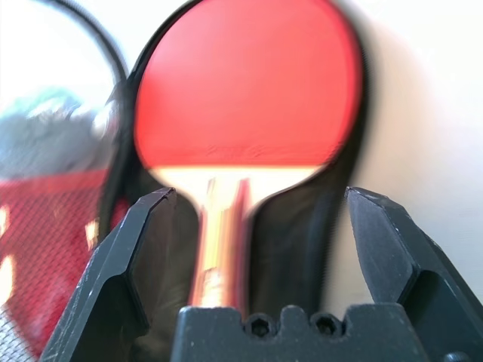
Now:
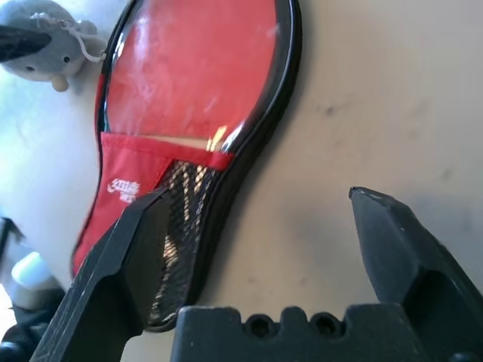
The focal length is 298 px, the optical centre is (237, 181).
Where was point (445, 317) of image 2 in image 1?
on the gripper
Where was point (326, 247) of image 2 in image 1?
out of view
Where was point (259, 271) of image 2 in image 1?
out of view
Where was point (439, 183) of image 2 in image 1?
out of view
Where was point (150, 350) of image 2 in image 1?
out of view
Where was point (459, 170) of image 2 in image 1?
out of view
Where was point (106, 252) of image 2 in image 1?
on the gripper
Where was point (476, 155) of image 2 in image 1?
out of view
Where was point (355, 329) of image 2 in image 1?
on the gripper
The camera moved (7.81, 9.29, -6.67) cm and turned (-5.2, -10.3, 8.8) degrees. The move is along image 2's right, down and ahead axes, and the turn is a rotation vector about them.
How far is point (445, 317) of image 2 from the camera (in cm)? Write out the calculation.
Match in image 1: it moves with the camera, so can't triangulate
Estimated depth ≈ 7.0 cm
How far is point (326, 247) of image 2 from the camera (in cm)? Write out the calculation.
Match in image 1: out of view, so can't triangulate
Estimated depth ≈ 15.9 cm
